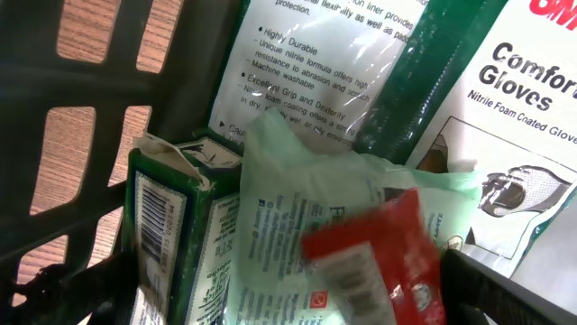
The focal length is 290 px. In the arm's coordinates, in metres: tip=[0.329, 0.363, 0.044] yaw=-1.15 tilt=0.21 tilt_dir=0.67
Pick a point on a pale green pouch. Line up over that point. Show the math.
Pale green pouch: pixel (297, 195)
Spot straight below the gripper: (286, 266)
Offset right in the picture ≈ 0.004 m
Offset up in the picture ≈ 0.030 m
Picture right, in the arm's axes = (cos(yaw), sin(yaw)) = (cos(-1.15), sin(-1.15)) = (0.408, -0.913)
Picture up, in the arm's axes = (-sin(yaw), cos(yaw)) = (0.913, 0.408)
Move = offset right * picture right + offset up * picture up = 0.004 * (0.408, -0.913) + 0.030 * (0.913, 0.408) = (0.029, 0.009) m
New position = tip + move = (0.329, 0.363) + (0.029, 0.009) = (0.358, 0.372) m
Distance to move = sqrt(0.029^2 + 0.009^2) = 0.030 m
Already lined up (within 0.02 m)? 0.030 >= 0.02, so no
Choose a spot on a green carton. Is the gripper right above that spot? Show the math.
Green carton: pixel (171, 239)
Spot straight below the gripper: (286, 266)
Offset right in the picture ≈ -0.028 m
Offset up in the picture ≈ 0.019 m
Picture right, in the arm's axes = (cos(yaw), sin(yaw)) = (cos(-1.15), sin(-1.15)) = (0.408, -0.913)
Picture up, in the arm's axes = (-sin(yaw), cos(yaw)) = (0.913, 0.408)
Move = offset right * picture right + offset up * picture up = -0.028 * (0.408, -0.913) + 0.019 * (0.913, 0.408) = (0.006, 0.033) m
New position = tip + move = (0.329, 0.363) + (0.006, 0.033) = (0.335, 0.396) m
Distance to move = sqrt(0.006^2 + 0.033^2) = 0.034 m
Lined up (within 0.02 m)? 0.034 >= 0.02, so no
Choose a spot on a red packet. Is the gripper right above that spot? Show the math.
Red packet: pixel (383, 262)
Spot straight below the gripper: (286, 266)
Offset right in the picture ≈ 0.025 m
Offset up in the picture ≈ 0.014 m
Picture right, in the arm's axes = (cos(yaw), sin(yaw)) = (cos(-1.15), sin(-1.15)) = (0.408, -0.913)
Picture up, in the arm's axes = (-sin(yaw), cos(yaw)) = (0.913, 0.408)
Move = offset right * picture right + offset up * picture up = 0.025 * (0.408, -0.913) + 0.014 * (0.913, 0.408) = (0.023, -0.017) m
New position = tip + move = (0.329, 0.363) + (0.023, -0.017) = (0.352, 0.346) m
Distance to move = sqrt(0.023^2 + (-0.017)^2) = 0.029 m
Lined up (within 0.02 m)? 0.029 >= 0.02, so no
